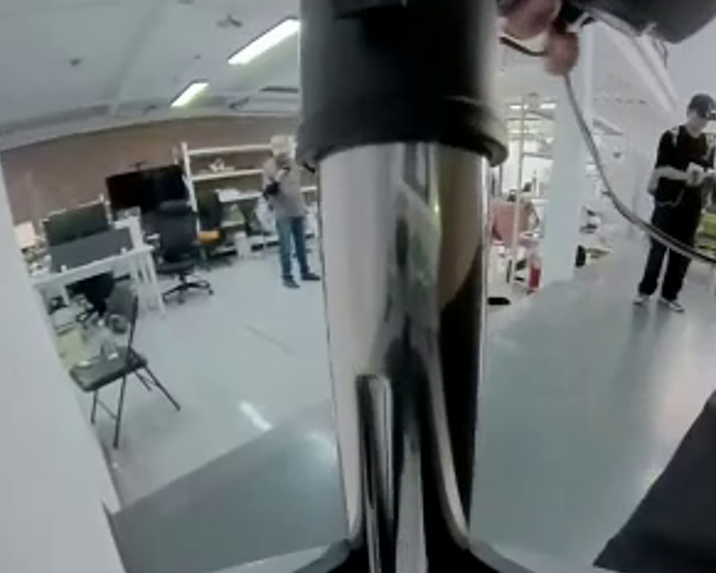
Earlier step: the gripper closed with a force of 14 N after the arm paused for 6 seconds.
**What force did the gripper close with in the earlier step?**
The gripper closed with a force of 14 N.

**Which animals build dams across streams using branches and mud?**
Beavers build dams across streams using branches and mud.

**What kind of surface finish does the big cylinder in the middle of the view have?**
It has a smooth, shiny, mirror-like metallic finish that shows streaky reflections.

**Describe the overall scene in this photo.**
A shiny metal cylinder with a black upper part fills the middle of a wide-angle view of a bright indoor workspace. Behind it are desks with monitors, chairs, and white shelves on the left. Two people are standing in the background, one on each side of the cylinder.

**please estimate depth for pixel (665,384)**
approx. 5.9 feet

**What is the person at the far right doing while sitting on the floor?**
They're standing, not sitting.

